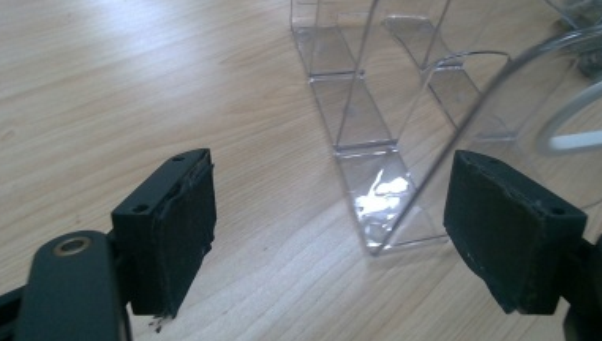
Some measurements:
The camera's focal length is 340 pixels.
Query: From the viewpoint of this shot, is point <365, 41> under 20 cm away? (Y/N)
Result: N
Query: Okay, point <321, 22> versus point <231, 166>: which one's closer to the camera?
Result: Point <231, 166>
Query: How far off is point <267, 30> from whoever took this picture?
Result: About 32.1 cm
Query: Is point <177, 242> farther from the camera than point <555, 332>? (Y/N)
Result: N
